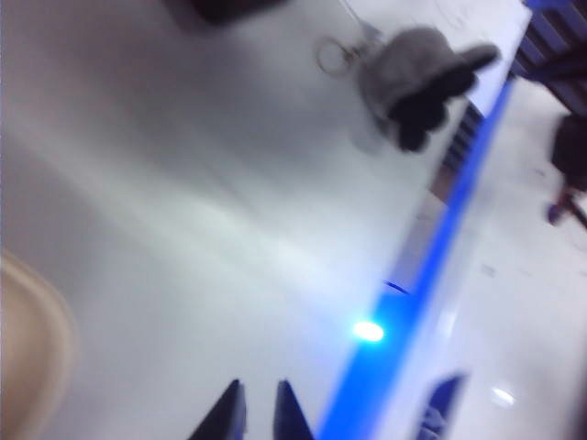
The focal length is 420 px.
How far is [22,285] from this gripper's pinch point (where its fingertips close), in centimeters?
10.5

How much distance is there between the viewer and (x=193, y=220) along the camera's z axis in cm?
22.5

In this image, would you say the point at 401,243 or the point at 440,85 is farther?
the point at 401,243

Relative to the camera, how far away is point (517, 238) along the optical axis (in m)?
0.338

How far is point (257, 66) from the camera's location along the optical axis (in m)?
0.251

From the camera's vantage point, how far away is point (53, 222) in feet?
0.642

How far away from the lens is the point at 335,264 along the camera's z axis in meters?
0.262

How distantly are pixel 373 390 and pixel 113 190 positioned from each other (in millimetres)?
196

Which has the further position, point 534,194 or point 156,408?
point 534,194

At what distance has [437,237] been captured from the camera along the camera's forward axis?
311 millimetres

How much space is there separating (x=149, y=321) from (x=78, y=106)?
11.2cm

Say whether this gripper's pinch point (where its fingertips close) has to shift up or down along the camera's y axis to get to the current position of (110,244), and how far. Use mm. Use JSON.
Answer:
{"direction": "up", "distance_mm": 27}

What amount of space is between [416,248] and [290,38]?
165mm

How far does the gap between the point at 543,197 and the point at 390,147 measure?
162mm

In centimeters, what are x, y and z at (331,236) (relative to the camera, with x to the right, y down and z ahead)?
(1.9, 1.0, 26.3)

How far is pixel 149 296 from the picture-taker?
211 millimetres

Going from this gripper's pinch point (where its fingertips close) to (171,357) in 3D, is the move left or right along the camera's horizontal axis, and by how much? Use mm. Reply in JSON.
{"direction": "left", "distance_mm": 57}

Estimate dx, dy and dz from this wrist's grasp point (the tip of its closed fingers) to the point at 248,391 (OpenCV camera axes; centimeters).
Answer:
(-2.0, 5.6, 13.5)

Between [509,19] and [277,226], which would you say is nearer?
[277,226]

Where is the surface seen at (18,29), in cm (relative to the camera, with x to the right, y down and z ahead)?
(-13.4, -9.1, 19.7)

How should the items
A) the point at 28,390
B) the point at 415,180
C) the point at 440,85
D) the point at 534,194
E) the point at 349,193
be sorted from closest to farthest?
the point at 28,390 < the point at 440,85 < the point at 349,193 < the point at 415,180 < the point at 534,194

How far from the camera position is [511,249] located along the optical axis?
13.11 inches

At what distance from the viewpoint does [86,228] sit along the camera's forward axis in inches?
7.94

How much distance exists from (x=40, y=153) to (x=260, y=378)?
0.160 m

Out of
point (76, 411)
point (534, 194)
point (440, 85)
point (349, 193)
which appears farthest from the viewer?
point (534, 194)

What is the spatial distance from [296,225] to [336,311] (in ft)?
0.195

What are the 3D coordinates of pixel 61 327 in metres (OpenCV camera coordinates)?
(-0.086, 0.038, 0.150)
